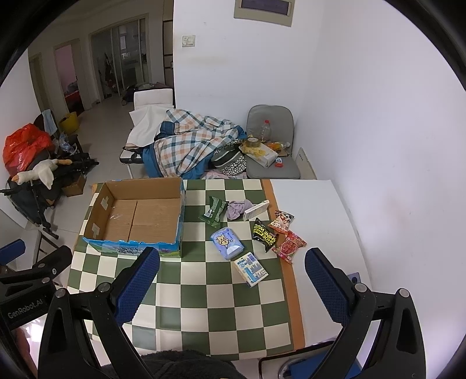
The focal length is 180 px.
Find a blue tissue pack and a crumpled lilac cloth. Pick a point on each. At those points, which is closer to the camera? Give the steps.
Blue tissue pack: pixel (227, 243), depth: about 55.7 cm
Crumpled lilac cloth: pixel (237, 210), depth: about 63.2 cm
Compare the depths: 55.7 < 63.2
Closer to the camera: blue tissue pack
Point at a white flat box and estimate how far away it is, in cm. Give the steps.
Pixel: (256, 210)
Edges: (242, 218), (269, 204)
Apparent size = sqrt((269 - 242)^2 + (218 - 204)^2) = 30 px
True size: about 11.4 cm
Depth = focal length * true size / apparent size = 180 * 11.4 / 30 = 68.4 cm
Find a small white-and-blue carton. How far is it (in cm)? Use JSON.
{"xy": [252, 269], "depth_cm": 49.3}
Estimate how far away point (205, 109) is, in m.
1.265
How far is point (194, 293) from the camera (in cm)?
47.6
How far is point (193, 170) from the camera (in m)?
1.222
